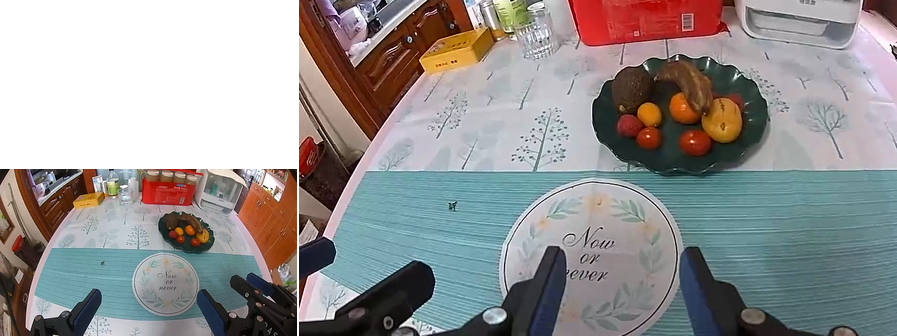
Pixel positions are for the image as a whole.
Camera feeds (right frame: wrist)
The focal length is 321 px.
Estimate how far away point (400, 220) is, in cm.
40.2
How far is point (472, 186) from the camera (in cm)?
42.2
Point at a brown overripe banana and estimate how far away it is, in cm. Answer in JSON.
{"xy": [687, 82], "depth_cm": 37.9}
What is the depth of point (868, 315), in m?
0.233
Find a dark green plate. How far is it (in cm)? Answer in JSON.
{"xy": [752, 130], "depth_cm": 38.3}
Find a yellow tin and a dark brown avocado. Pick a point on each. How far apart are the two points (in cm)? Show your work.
Yellow tin: pixel (457, 50), depth ≈ 64.0 cm
Dark brown avocado: pixel (630, 88), depth ≈ 42.3 cm
Gap in the image plane ≈ 43.1 cm
Depth gap = 64.0 - 42.3 = 21.7 cm
Total distance = √(gap in the image plane² + depth gap²) = √(43.1² + 21.7²) = 48.3 cm
